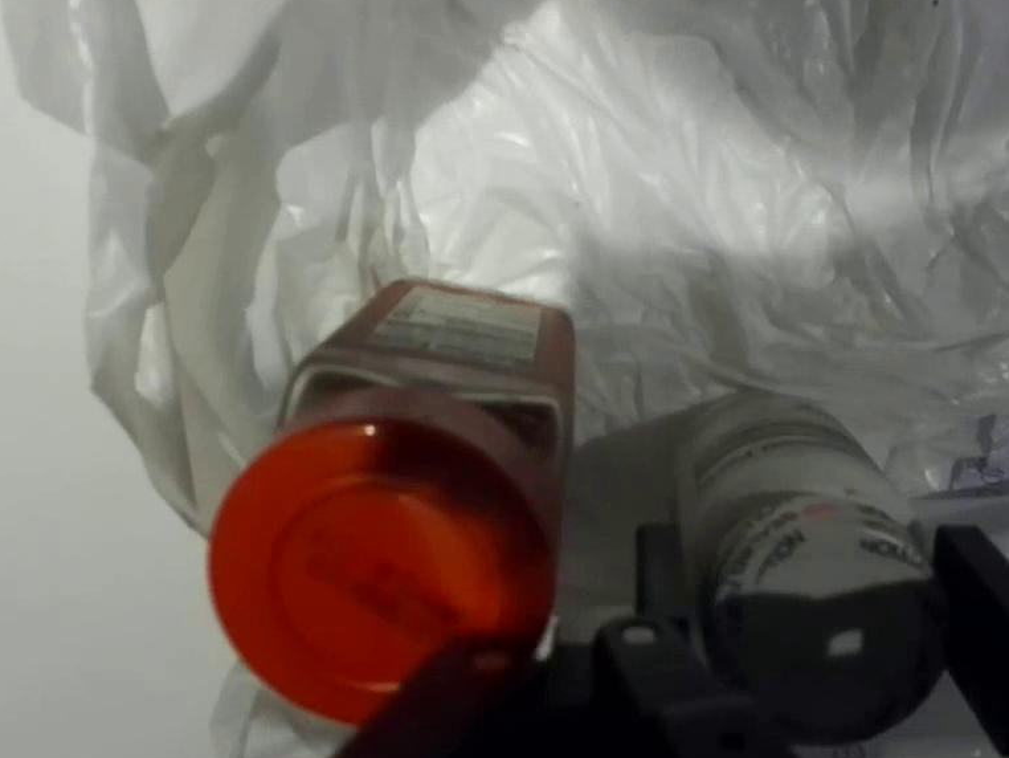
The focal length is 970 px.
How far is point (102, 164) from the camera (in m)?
0.159
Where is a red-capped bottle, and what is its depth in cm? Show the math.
Position in the image: (387, 524)
Edges: (234, 485), (557, 521)
Size in the image = √((557 − 234)² + (521 − 485)²) = 325 px
Real size ≈ 4.0 cm
Distance = focal length × real size / size in the image = 970 × 4.0 / 325 = 11.9 cm
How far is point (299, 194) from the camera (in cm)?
19.7
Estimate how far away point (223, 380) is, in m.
0.197
